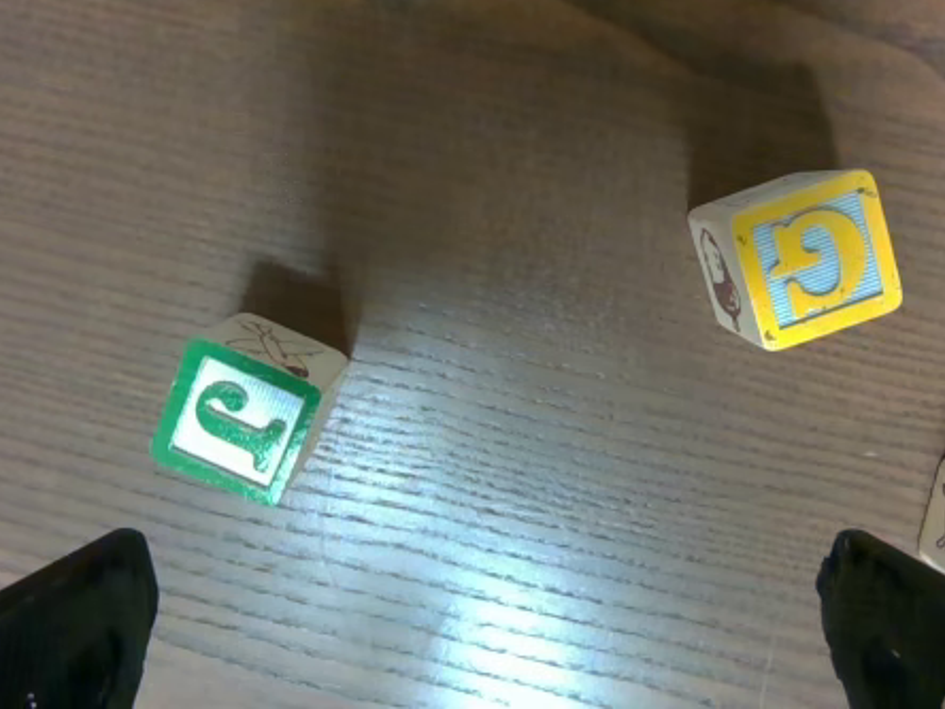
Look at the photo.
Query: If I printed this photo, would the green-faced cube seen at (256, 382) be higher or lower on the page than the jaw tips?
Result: higher
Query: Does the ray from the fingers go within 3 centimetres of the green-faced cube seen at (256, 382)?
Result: no
